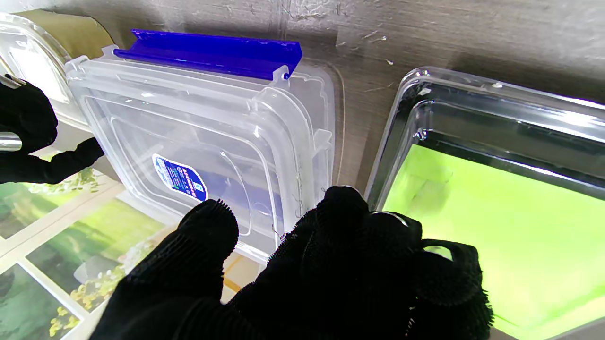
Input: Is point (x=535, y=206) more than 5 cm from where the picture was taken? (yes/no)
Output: yes
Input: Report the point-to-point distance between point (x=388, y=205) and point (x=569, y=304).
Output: 10.4 cm
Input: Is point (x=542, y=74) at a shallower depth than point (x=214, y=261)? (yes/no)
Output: no
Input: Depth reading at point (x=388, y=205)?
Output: 15.0 cm
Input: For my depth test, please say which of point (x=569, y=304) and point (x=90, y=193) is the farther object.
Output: point (x=90, y=193)
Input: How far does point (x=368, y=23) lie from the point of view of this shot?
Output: 14.3 cm
